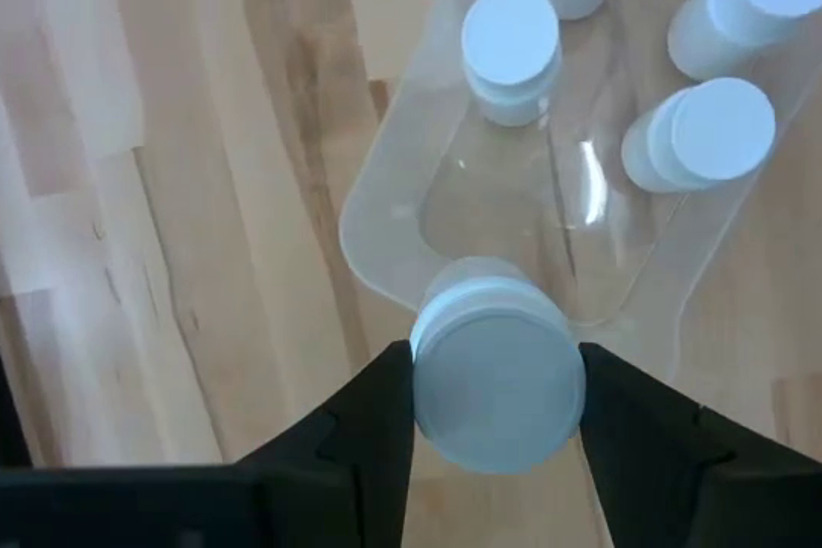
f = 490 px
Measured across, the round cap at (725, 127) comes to 3.5 cm.
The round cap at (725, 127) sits 17.3 cm from the camera.
